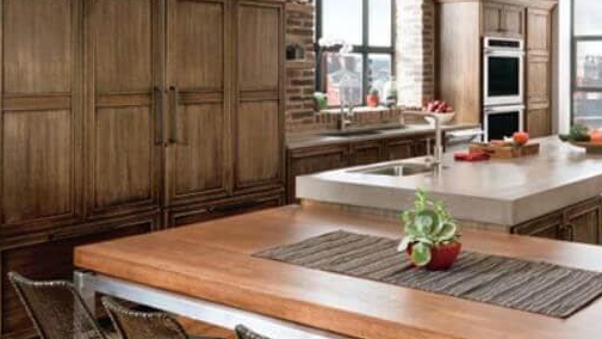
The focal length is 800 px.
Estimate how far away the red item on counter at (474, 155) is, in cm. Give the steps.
Endpoints: (453, 154), (491, 154)
Real span ≈ 22.3 cm
Span in the image = 491 − 453 = 38 px
Depth = focal length × real span ÷ span in the image = 800 × 22.3 ÷ 38 = 469.5 cm
